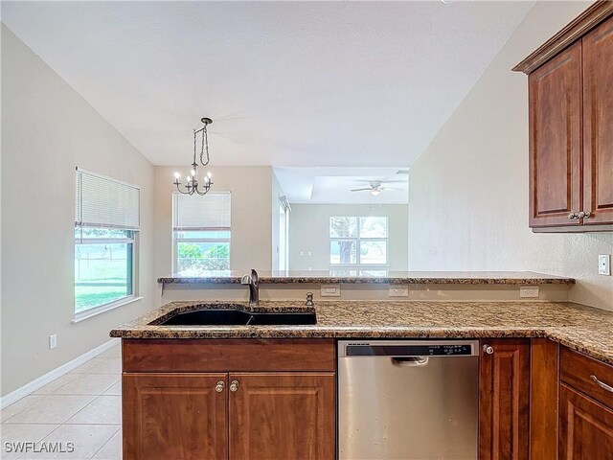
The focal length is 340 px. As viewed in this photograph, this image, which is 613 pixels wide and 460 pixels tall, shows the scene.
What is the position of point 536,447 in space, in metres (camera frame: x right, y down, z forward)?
(1.00, 0.94, 1.47)

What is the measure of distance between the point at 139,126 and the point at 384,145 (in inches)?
125

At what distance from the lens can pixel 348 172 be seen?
5.96 metres

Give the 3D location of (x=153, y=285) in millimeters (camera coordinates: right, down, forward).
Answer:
(-2419, 872, 5395)

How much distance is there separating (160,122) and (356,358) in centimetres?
377

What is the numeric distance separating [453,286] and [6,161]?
11.4 ft

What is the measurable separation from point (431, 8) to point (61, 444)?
392 cm

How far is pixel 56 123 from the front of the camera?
10.7ft

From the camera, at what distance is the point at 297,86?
342 cm

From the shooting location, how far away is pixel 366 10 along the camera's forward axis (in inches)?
101

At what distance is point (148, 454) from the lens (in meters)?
1.50

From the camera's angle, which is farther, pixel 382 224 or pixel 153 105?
pixel 382 224

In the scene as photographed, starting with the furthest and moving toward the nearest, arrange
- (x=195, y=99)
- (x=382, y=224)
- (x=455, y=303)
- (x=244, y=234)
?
(x=382, y=224), (x=244, y=234), (x=195, y=99), (x=455, y=303)

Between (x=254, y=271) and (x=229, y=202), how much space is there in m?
3.59

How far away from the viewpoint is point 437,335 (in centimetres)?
148

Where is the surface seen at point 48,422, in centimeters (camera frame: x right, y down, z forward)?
(-184, 137, 242)

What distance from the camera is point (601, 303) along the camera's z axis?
1.93 meters

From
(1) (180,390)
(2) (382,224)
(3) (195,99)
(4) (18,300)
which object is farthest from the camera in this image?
(2) (382,224)

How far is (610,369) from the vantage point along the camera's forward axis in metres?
1.20

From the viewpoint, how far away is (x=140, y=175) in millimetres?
4988

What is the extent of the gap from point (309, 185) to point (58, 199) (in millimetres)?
4615

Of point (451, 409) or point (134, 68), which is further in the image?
point (134, 68)

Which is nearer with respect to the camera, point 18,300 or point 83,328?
point 18,300
